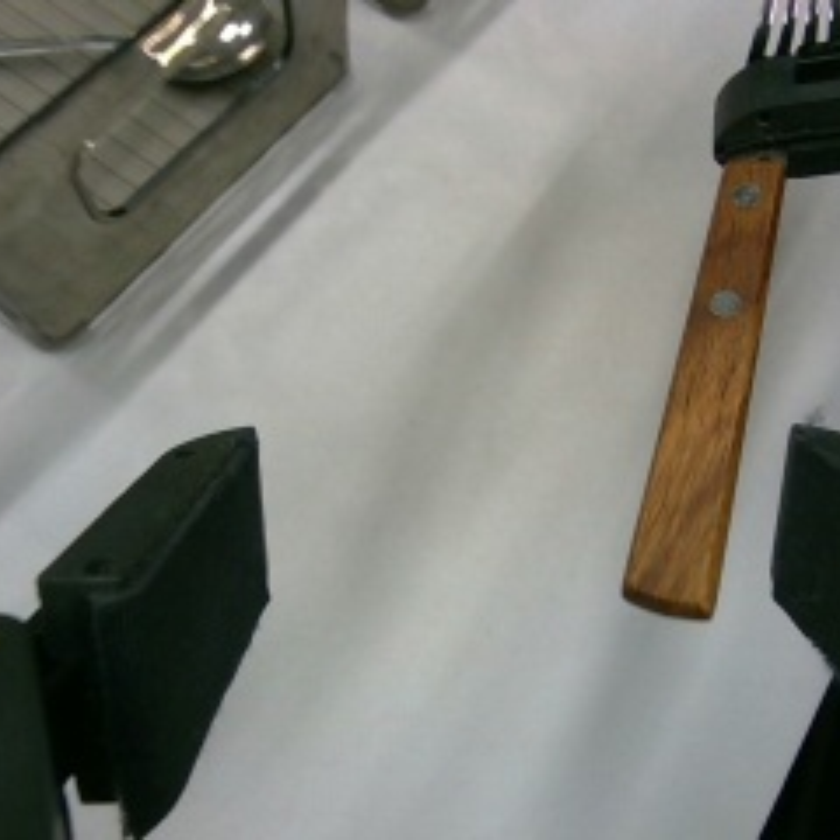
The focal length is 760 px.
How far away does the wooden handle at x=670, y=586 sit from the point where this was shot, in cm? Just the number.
12.9
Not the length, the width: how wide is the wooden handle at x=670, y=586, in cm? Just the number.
1.4
